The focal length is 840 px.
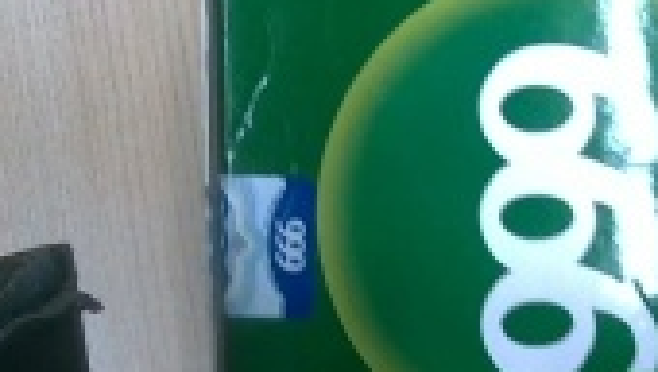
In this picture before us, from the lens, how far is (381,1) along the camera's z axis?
0.089 meters

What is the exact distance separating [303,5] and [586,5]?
0.030 m

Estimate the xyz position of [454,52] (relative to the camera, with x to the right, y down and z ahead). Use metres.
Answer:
(0.013, -0.014, 0.088)

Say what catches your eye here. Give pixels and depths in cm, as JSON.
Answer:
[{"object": "small green glossy carton", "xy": [551, 207], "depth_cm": 8.7}]

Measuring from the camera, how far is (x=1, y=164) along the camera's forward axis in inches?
6.70

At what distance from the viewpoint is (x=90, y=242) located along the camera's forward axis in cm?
16.9

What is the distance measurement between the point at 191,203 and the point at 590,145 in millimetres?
97

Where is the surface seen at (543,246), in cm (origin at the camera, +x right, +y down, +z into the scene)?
(2.3, 0.6, 8.7)

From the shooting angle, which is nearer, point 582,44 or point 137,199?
point 582,44

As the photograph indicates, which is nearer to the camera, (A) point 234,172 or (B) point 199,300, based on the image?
(A) point 234,172

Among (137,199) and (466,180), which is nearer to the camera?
(466,180)

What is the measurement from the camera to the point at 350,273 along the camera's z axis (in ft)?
0.294

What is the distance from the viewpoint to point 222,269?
0.092 metres

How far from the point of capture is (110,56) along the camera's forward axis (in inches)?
6.62

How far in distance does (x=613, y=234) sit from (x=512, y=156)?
0.54 inches

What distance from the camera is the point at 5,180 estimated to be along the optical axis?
0.170 meters

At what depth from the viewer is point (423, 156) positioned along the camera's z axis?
0.088 m
